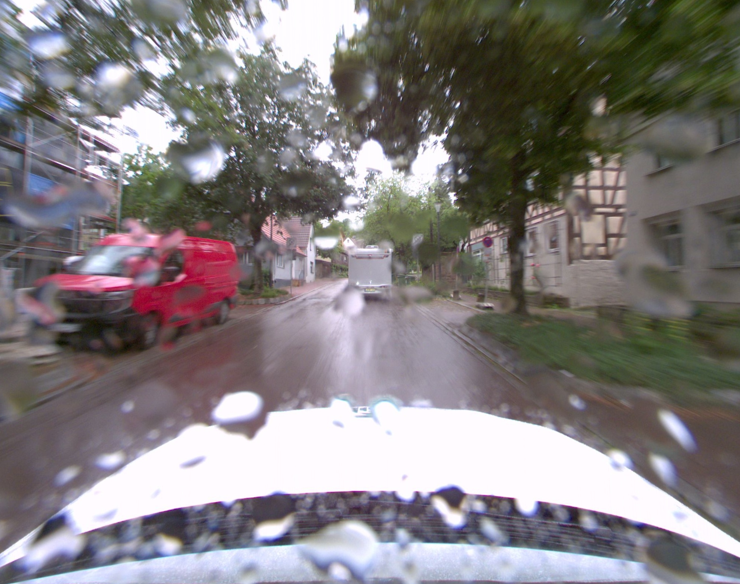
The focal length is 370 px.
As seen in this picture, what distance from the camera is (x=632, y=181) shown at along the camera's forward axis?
10.5 meters

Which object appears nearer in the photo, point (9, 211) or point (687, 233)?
point (687, 233)

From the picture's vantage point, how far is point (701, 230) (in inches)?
341

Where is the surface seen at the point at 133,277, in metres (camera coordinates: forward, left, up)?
(7.07, 4.62, 0.28)

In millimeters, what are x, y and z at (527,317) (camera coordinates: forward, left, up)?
(8622, -3608, -555)

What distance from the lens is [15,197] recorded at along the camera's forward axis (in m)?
14.3

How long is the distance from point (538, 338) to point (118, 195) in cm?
2609

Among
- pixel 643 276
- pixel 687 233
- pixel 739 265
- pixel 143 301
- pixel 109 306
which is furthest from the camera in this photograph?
pixel 643 276

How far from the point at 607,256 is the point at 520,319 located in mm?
8282

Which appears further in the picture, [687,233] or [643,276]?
[643,276]

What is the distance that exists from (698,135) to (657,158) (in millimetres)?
7578

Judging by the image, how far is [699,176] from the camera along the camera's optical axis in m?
8.57

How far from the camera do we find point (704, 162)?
27.7ft

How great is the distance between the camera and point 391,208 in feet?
91.8

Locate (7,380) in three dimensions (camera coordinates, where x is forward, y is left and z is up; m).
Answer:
(4.45, 4.42, -1.06)

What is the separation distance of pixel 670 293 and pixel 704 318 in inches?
62.9

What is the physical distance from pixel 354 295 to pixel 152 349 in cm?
1152

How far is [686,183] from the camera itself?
8894mm

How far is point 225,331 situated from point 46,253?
4465 millimetres

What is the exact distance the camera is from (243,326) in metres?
10.3

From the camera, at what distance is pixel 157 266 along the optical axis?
753 cm

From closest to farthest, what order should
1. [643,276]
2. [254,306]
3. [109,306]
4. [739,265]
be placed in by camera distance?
[109,306]
[739,265]
[643,276]
[254,306]

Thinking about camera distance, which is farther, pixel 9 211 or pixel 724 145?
pixel 9 211
